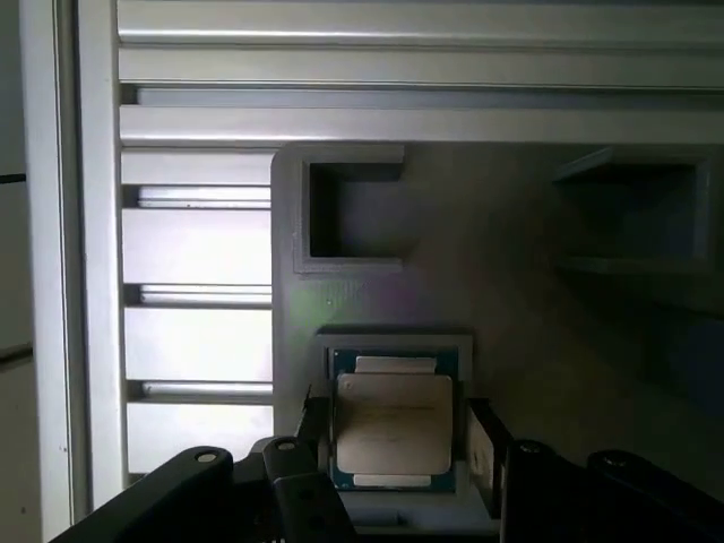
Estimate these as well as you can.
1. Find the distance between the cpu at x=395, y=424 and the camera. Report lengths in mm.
160 millimetres
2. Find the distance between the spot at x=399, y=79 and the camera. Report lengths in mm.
172 millimetres
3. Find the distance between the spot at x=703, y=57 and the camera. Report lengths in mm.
171 millimetres
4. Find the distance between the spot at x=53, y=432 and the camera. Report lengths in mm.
181 millimetres
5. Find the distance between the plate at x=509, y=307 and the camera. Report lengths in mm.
172 millimetres
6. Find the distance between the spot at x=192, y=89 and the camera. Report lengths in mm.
175 millimetres
